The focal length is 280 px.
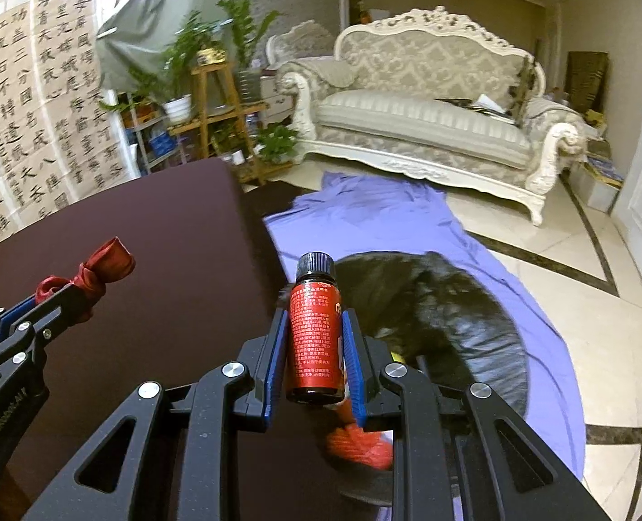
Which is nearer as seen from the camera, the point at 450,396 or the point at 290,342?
the point at 450,396

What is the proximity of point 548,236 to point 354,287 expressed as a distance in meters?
1.507

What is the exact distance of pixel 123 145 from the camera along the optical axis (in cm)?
98.4

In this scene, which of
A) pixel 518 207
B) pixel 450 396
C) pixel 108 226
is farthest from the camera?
pixel 518 207

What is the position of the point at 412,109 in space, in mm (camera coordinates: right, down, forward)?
(491, -798, 1275)

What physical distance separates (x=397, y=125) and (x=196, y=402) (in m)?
1.532

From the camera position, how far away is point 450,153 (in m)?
1.304

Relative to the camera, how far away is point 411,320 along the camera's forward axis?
342 mm

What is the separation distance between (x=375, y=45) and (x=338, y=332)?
221.3cm

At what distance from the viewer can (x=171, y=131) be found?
3.701 feet

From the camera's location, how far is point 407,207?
135.9 centimetres

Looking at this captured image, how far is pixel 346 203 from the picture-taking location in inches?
55.33

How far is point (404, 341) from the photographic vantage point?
359 mm

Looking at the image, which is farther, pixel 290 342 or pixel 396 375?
pixel 290 342

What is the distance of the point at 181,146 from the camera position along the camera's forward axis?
4.848 feet

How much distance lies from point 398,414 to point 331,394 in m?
0.037

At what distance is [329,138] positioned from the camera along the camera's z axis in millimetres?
1585

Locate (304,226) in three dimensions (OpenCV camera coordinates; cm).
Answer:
(-7.5, -15.9, 128.4)

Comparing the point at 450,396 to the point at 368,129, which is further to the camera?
the point at 368,129

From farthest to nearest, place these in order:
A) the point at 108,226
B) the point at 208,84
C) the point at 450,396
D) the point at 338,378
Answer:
the point at 208,84, the point at 108,226, the point at 338,378, the point at 450,396

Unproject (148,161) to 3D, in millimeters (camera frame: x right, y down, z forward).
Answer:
(-1000, -563, 1325)

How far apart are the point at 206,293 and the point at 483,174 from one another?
1.520 metres

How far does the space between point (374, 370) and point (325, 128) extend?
1.697 metres
